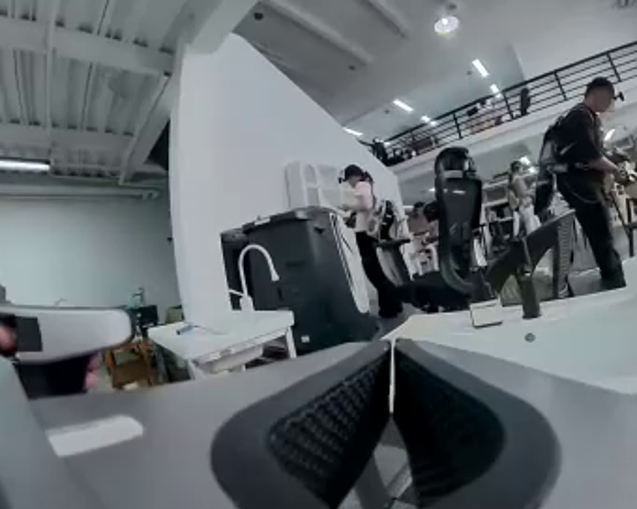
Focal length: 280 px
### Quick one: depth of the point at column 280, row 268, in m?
1.813 m.

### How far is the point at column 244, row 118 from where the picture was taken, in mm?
3010 mm.

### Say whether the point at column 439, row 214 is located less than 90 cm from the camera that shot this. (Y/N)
N.

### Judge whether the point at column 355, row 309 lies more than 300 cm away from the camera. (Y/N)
N.

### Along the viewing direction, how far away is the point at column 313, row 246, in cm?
176.4 cm.

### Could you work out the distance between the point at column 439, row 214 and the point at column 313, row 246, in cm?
80.1 cm.

